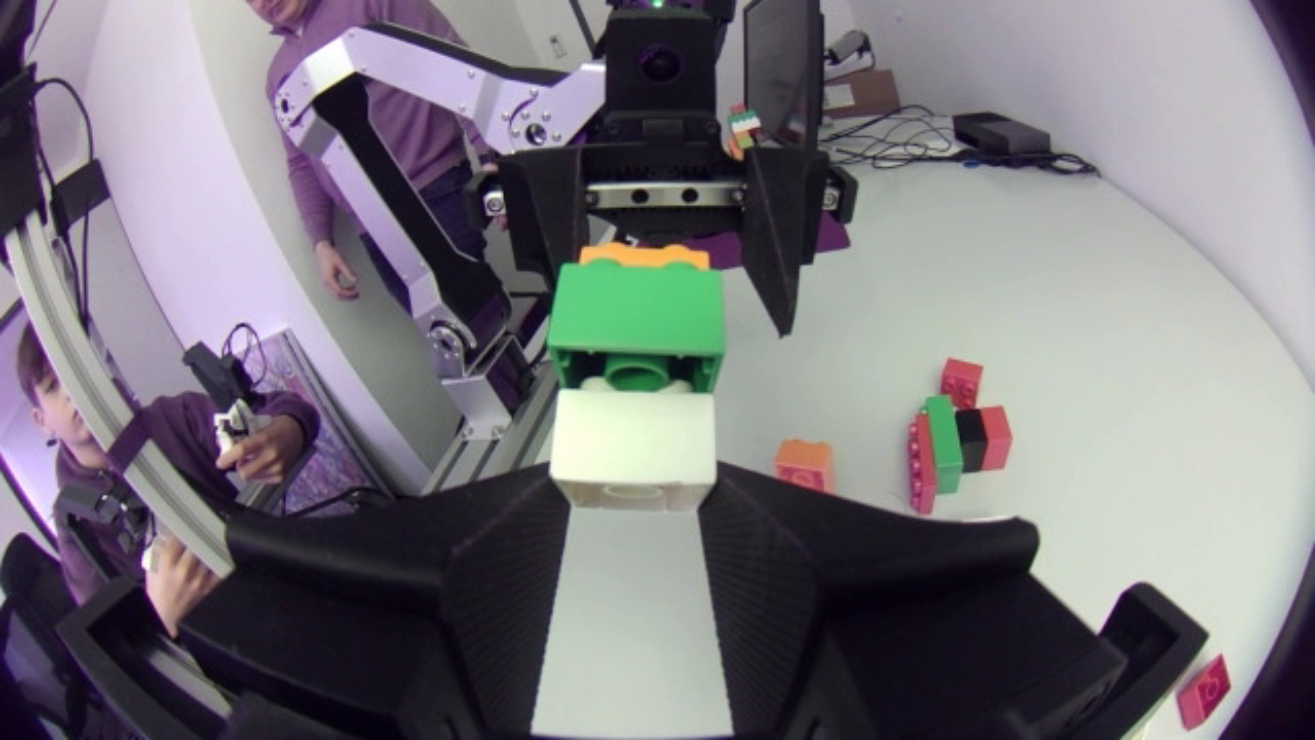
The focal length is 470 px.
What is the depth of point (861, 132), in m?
1.015
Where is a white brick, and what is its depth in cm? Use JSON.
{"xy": [633, 440], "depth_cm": 9.7}
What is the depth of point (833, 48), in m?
0.888
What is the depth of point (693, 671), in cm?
22.3
